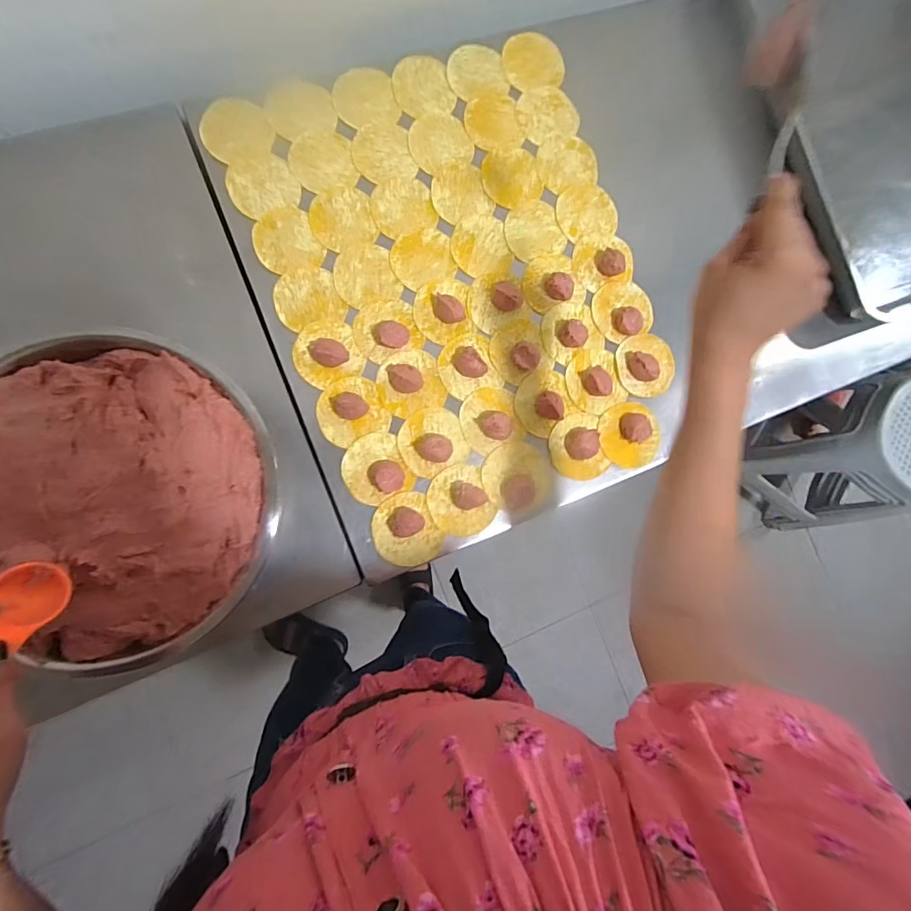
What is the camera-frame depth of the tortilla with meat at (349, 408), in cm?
53.0
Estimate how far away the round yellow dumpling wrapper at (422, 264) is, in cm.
57.1
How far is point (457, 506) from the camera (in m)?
0.53
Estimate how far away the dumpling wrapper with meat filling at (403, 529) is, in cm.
53.2
